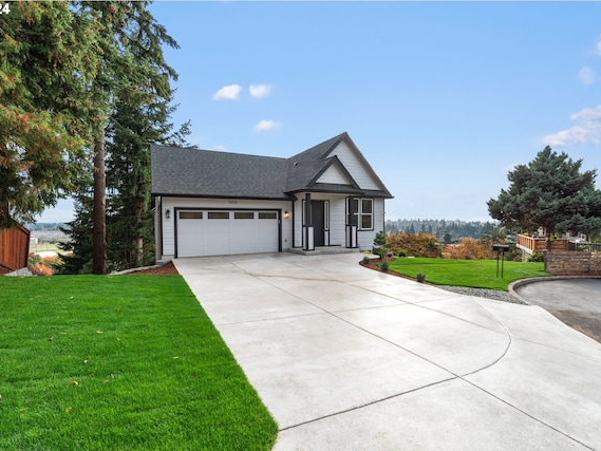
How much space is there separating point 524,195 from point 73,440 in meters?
25.2

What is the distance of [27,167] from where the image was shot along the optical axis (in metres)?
6.02

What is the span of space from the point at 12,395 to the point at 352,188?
14.1m

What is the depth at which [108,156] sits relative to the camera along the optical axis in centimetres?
1981

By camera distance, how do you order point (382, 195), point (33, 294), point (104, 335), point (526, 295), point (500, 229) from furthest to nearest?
point (500, 229), point (382, 195), point (526, 295), point (33, 294), point (104, 335)

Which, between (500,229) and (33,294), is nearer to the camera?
(33,294)

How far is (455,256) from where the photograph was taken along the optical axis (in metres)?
35.2

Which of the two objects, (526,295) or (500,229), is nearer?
(526,295)

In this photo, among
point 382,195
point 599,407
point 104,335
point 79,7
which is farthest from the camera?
point 382,195

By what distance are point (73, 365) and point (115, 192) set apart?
20.6m

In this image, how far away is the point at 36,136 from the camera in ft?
17.8

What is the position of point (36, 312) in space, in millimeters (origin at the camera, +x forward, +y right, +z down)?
(4749, -4258, 1393)

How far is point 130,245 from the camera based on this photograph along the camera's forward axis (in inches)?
803

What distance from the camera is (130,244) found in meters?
20.5

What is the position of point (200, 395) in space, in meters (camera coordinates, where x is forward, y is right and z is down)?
(2.60, -0.89, 1.50)

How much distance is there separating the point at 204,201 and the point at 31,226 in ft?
29.4

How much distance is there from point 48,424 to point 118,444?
65 centimetres

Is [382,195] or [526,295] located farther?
[382,195]

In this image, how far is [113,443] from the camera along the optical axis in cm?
199

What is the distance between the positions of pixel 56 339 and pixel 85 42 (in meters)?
6.42

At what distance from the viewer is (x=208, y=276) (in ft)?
29.2

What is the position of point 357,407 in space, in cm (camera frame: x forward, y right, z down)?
(263, 51, 162)

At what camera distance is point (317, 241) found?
15760 millimetres
